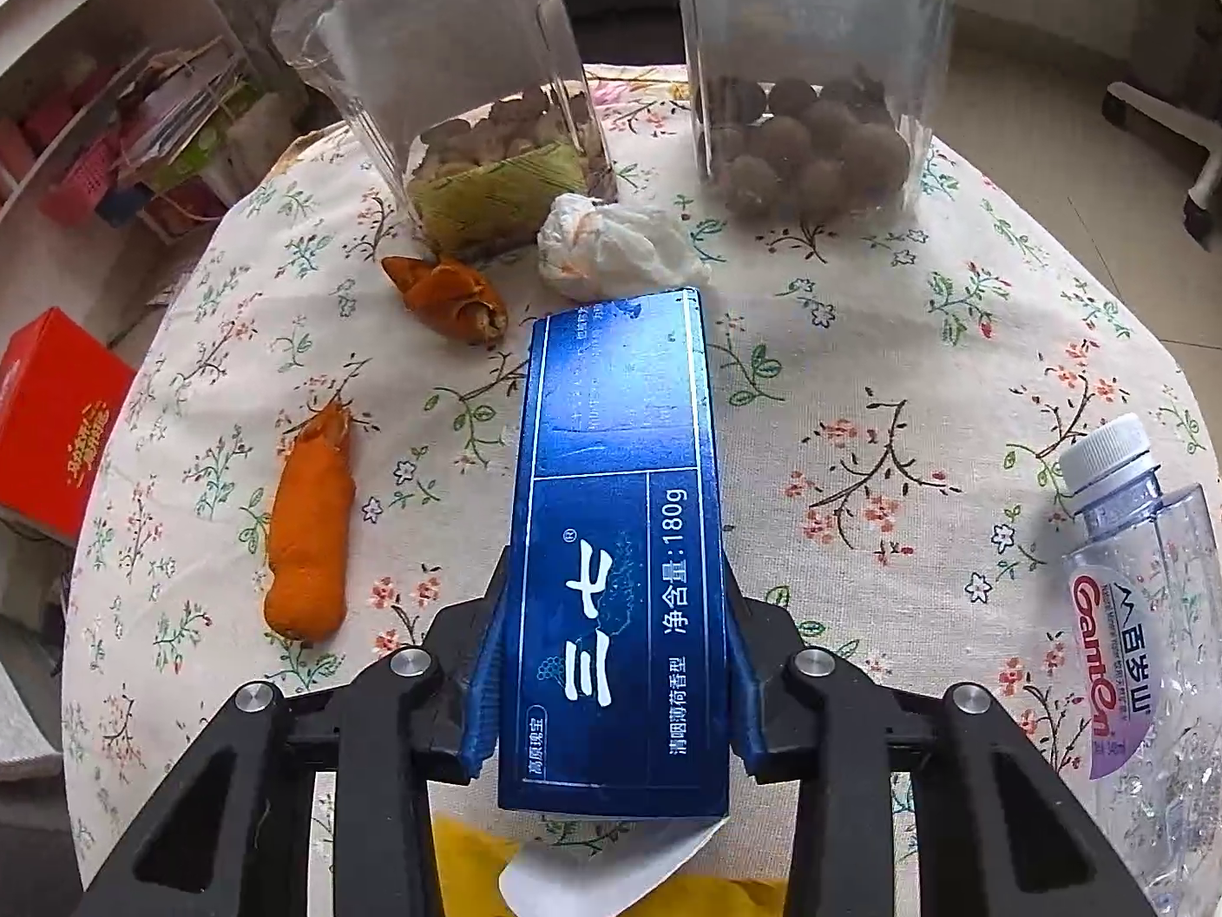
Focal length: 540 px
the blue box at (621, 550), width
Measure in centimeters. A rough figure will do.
about 4 cm
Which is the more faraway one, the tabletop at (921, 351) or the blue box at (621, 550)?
the tabletop
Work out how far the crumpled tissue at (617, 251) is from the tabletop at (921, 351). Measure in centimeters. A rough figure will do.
about 11 cm
